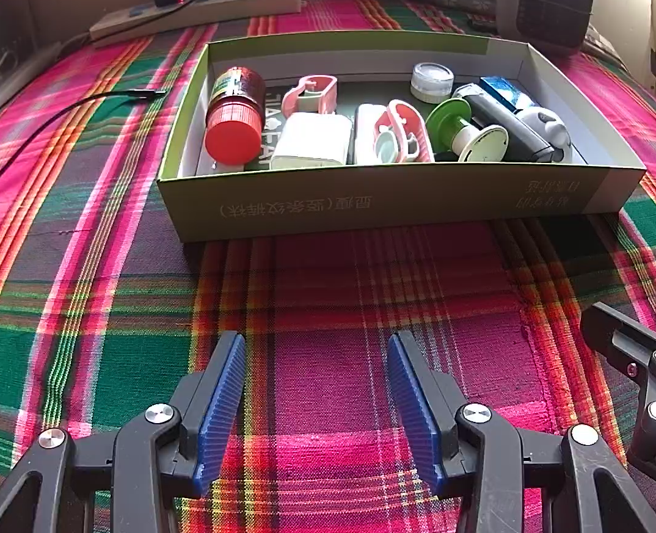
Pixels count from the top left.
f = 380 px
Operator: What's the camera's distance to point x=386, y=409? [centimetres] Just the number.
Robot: 11.6
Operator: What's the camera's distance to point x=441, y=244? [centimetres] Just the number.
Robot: 15.6
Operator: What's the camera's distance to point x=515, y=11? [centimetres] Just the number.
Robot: 28.6
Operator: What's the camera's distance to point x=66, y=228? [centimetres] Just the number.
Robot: 15.9
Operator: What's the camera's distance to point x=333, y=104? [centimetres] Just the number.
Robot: 19.5
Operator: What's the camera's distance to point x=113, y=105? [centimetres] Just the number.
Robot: 22.9
